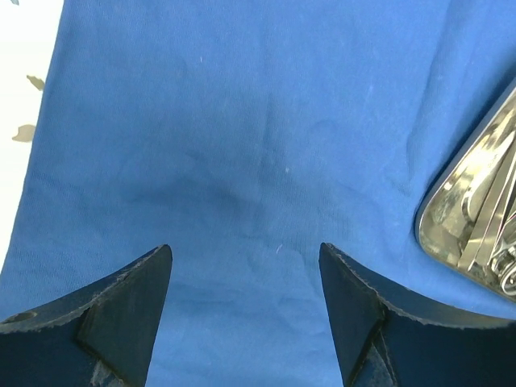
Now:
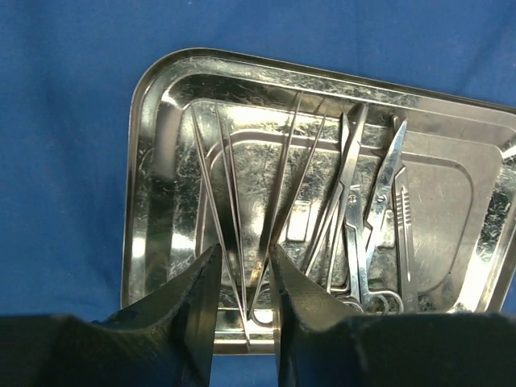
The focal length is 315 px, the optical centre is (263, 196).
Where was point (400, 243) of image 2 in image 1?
out of view
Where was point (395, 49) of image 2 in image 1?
out of view
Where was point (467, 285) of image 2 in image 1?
out of view
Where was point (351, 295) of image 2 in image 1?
out of view
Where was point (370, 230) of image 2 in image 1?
out of view
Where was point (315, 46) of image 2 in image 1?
out of view
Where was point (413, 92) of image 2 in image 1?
out of view
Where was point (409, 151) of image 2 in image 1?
out of view
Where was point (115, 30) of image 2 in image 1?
out of view
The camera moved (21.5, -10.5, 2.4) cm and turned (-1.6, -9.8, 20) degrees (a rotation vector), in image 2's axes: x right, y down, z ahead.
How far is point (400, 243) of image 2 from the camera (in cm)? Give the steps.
Match in image 1: out of view, so can't triangulate
Depth by eye ≈ 19.6 cm
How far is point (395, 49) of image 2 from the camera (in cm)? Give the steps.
Match in image 1: out of view, so can't triangulate
Depth by eye ≈ 16.8 cm
